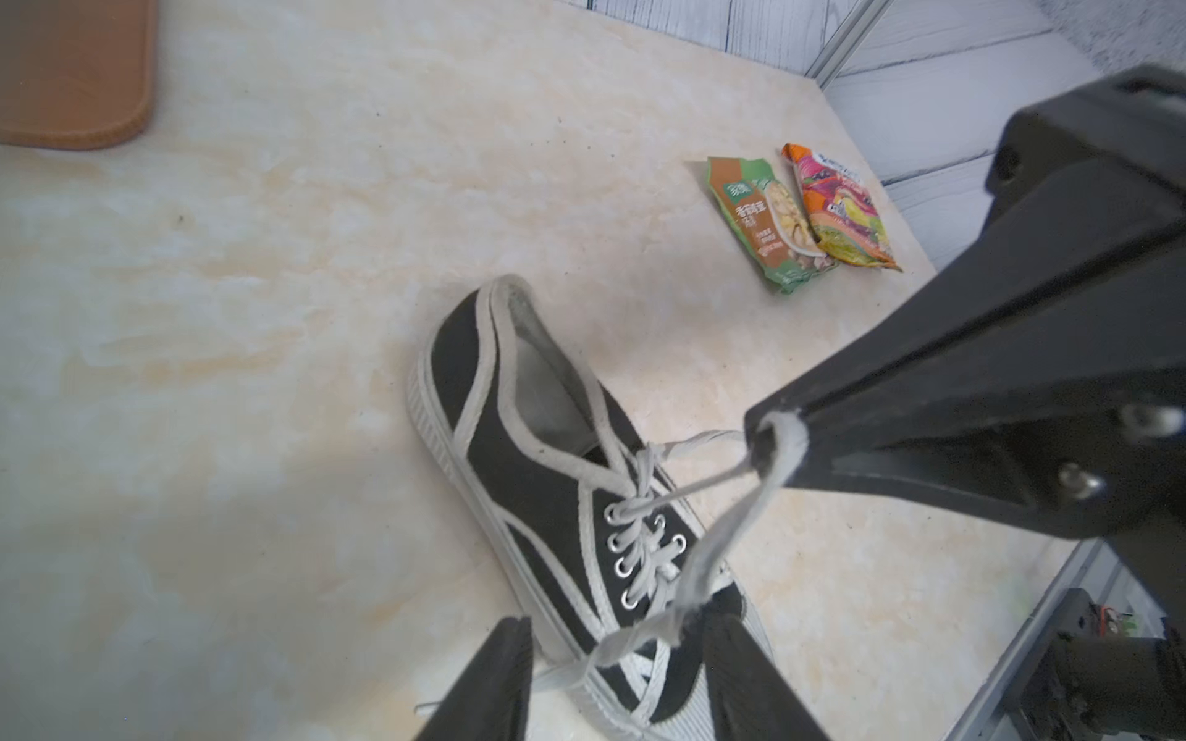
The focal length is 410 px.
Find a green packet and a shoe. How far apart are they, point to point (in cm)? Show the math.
Green packet: at (760, 207), depth ≈ 41.2 cm
Shoe: at (533, 441), depth ≈ 16.1 cm
Difference across the image ≈ 26.2 cm
Depth difference = 41.2 − 16.1 = 25.1 cm
Distance = √(difference across the image² + depth difference²) = √(26.2² + 25.1²) = 36.3 cm
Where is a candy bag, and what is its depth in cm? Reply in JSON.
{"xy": [850, 230], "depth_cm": 45.0}
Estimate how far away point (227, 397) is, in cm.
18.2
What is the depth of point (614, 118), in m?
0.39
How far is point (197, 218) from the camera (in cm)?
20.5
